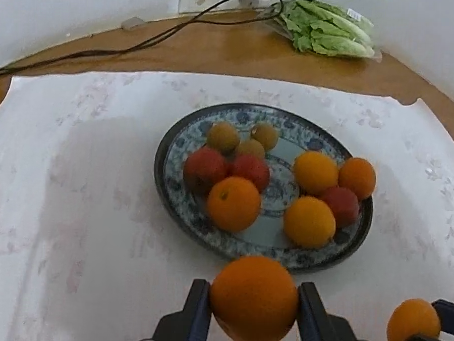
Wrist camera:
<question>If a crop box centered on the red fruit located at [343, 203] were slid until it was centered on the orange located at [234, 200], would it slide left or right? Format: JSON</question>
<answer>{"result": "left"}</answer>
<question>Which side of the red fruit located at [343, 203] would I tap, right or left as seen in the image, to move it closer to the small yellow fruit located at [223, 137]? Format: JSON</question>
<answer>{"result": "right"}</answer>
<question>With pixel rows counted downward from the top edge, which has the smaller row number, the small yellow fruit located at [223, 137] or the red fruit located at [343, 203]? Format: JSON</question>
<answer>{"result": "the small yellow fruit"}</answer>
